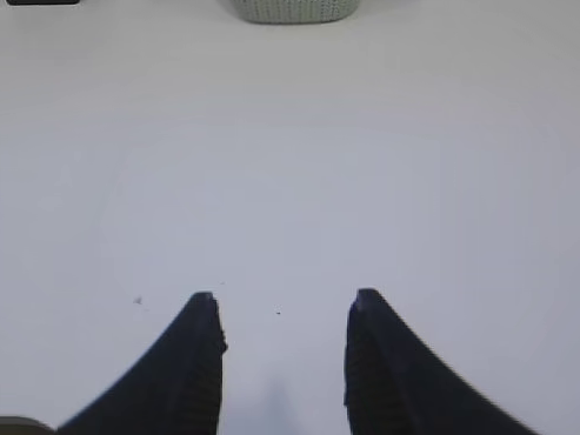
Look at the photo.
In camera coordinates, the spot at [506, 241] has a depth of 0.404 meters.
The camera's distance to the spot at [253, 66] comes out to 0.515 meters.
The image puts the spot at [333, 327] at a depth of 0.372 meters.
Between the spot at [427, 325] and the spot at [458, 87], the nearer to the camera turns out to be the spot at [427, 325].
